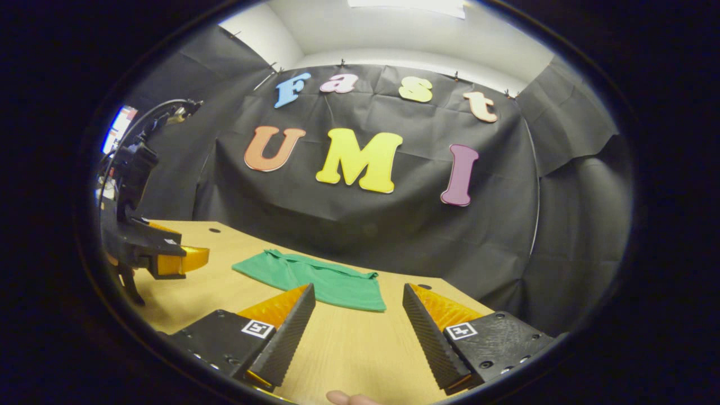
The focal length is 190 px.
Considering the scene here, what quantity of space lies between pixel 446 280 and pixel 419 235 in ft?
0.660

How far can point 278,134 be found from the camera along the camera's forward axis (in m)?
0.531

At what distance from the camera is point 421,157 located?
494 mm

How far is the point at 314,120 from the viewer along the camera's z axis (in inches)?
21.33

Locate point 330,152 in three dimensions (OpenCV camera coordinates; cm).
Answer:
(-9.4, -19.0, 51.7)

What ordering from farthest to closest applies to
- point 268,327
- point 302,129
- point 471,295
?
point 302,129
point 471,295
point 268,327

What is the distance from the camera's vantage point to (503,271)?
0.408m

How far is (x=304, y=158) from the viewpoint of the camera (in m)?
0.525

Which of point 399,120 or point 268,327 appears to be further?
point 399,120

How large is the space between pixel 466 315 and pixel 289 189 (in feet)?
1.762

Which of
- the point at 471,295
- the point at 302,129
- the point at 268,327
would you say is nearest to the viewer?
the point at 268,327

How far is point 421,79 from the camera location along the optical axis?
557 mm

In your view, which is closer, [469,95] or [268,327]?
[268,327]

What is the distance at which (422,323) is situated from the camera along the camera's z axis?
0.259 ft

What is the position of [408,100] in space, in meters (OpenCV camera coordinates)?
(0.171, -0.447, 0.537)

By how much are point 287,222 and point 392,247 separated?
1.070 feet

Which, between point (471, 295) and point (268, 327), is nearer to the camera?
point (268, 327)

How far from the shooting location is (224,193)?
0.503m

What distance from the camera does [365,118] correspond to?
1.748 ft

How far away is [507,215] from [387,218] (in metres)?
0.416

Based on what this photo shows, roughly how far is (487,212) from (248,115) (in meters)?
0.967

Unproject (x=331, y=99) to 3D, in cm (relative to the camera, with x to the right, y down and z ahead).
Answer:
(-11.3, -45.9, 55.8)

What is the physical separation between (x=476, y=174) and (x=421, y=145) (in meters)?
0.210
